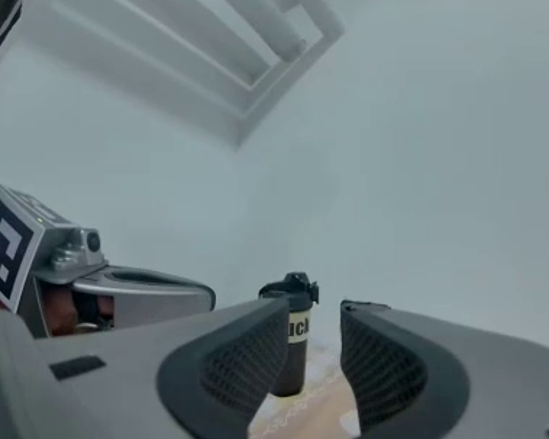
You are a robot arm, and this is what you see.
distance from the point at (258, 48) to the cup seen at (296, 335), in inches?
44.8 inches
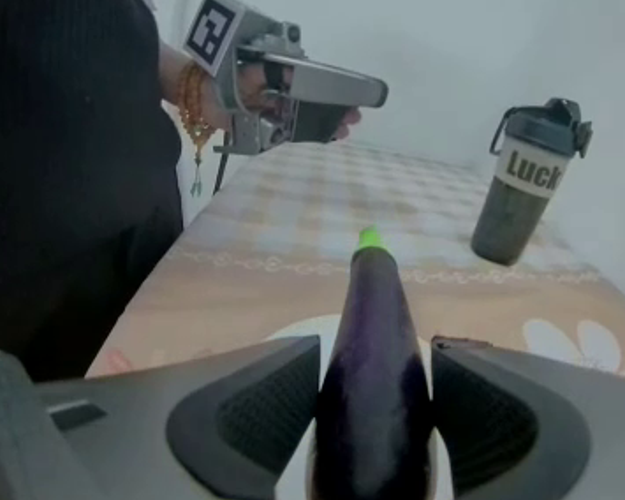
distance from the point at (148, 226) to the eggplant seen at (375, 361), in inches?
10.2 inches
